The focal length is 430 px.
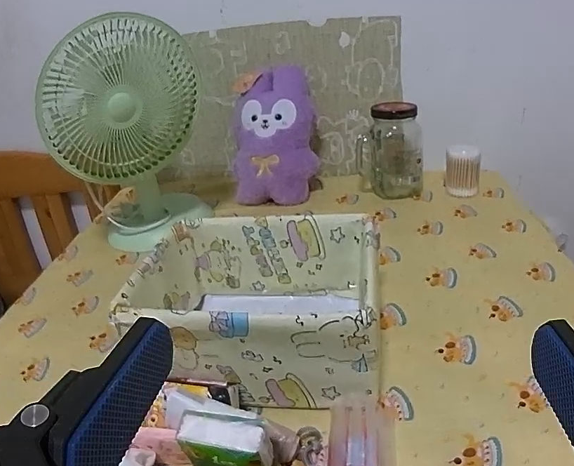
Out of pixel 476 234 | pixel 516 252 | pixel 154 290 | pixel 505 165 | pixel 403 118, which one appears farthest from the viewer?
pixel 505 165

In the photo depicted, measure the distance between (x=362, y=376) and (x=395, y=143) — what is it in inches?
16.47

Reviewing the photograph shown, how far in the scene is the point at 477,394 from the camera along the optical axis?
30.3cm

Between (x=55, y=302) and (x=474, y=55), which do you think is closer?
(x=55, y=302)

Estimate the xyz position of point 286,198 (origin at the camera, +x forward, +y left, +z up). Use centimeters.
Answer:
(68.0, 0.1, 5.4)

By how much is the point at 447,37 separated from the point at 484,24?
0.237ft

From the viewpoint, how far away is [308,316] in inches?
10.80

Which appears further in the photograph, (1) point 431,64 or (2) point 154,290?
(1) point 431,64

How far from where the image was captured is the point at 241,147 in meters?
0.68

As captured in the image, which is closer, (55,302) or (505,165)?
(55,302)

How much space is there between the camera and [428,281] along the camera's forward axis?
45.2 centimetres

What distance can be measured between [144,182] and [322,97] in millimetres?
330

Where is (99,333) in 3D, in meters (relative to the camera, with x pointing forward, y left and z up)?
(0.438, 0.209, -0.112)

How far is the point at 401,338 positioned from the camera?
14.98 inches

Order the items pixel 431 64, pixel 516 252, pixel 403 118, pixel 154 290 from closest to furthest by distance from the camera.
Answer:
pixel 154 290, pixel 516 252, pixel 403 118, pixel 431 64

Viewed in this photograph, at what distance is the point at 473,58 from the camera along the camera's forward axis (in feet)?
2.12

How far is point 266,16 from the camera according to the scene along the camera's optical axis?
0.66 metres

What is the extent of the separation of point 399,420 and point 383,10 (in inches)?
24.18

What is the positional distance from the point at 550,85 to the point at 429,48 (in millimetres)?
243

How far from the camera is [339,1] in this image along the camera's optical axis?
63.6 cm

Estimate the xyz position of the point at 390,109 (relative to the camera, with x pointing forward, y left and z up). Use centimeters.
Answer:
(60.3, -14.9, 18.0)

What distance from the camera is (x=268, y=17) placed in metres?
0.66

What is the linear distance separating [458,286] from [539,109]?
1.504 feet
